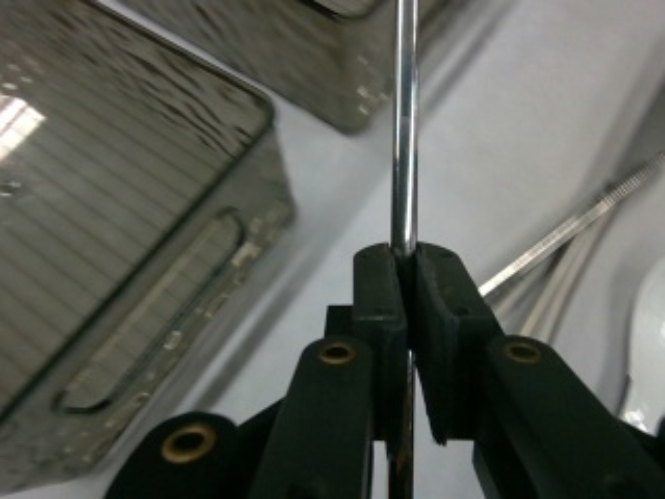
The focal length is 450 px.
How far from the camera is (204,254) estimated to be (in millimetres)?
164

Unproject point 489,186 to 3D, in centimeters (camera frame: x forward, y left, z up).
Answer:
(22.4, -8.0, 3.2)

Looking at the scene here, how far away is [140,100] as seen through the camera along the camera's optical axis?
245mm

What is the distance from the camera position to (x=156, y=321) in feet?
0.53

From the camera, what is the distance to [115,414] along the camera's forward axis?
6.83 inches

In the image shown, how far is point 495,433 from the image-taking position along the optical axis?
0.06 meters

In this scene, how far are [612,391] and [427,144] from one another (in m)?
0.14

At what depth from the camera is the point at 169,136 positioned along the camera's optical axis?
244 millimetres

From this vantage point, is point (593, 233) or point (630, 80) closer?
point (593, 233)

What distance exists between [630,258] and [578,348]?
2.09 inches

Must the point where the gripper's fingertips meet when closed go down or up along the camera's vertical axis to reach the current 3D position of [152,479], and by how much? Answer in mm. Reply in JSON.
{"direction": "down", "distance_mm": 17}

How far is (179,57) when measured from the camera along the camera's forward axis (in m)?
0.17

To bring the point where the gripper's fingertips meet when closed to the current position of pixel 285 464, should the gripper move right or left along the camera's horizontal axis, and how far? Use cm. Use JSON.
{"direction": "left", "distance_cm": 2.3}

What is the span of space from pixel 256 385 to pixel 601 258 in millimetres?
170

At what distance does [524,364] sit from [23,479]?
0.523ft

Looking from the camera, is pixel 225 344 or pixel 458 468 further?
pixel 225 344

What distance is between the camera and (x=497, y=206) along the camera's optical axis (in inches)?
8.64

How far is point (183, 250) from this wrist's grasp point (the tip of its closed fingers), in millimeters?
77

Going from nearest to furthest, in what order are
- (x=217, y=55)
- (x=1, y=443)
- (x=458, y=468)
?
(x=1, y=443) → (x=458, y=468) → (x=217, y=55)

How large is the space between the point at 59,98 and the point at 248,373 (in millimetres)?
186

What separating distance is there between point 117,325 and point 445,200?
154mm

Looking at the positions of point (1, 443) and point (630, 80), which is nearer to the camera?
point (1, 443)

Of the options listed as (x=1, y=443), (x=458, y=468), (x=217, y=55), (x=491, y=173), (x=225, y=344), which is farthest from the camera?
(x=217, y=55)

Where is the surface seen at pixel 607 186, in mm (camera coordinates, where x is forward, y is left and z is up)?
(219, -140, 32)

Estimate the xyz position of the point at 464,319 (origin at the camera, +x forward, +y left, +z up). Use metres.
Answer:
(0.070, -0.021, -0.011)

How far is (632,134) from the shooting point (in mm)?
228

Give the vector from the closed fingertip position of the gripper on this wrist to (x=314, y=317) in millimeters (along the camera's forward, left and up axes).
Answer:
(94, 26, -23)
